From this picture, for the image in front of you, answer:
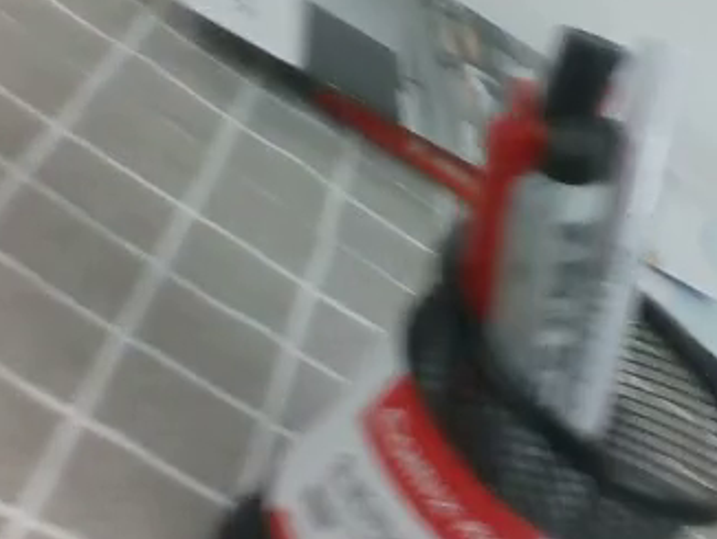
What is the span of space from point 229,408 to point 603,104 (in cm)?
14.8

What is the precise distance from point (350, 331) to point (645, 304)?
13.6 cm

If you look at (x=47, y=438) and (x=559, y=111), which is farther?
(x=47, y=438)

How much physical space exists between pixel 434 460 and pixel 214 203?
19.7cm

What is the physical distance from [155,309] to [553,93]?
0.511ft

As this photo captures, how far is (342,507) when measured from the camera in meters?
0.292

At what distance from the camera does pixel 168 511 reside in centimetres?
33.2

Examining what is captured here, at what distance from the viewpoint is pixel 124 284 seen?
39.0 centimetres

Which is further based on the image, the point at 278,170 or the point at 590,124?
the point at 278,170

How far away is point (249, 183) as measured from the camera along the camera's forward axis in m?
0.477

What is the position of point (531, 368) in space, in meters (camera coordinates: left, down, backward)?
(-0.036, 0.021, -0.275)

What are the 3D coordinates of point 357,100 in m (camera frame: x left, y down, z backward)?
(0.000, -0.069, -0.537)

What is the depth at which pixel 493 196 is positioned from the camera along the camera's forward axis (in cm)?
26.7

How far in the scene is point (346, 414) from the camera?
0.983 ft

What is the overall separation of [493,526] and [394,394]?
1.37 inches

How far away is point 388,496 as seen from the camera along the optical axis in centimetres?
28.4

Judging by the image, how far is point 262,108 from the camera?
528 mm

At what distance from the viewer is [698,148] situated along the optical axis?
0.783 meters

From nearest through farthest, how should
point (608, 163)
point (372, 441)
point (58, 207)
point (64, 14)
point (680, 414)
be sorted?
1. point (608, 163)
2. point (372, 441)
3. point (680, 414)
4. point (58, 207)
5. point (64, 14)

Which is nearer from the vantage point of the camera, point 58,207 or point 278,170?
point 58,207

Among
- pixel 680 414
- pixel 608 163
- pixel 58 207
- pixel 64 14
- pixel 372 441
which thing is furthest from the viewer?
pixel 64 14

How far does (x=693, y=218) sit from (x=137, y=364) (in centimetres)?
40.0

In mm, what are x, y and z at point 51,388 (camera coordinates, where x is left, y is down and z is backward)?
(77, 30, -342)
